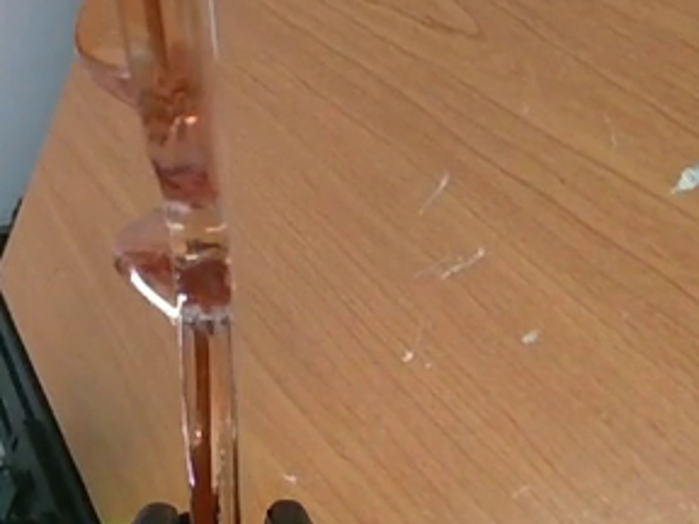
[request] Distance of the spot at (x=508, y=217) relative to the spot at (x=554, y=61)? In cm, please. Leave out the unit.
[reply] 5.2
[request] Find the distance between the spot at (x=537, y=374) and the camera. In cm, please. Leave out the unit.
[reply] 31.1
[request] From where this photo was taken, how far away is the spot at (x=508, y=217)? In cm, please. Leave out the unit.
[reply] 32.5
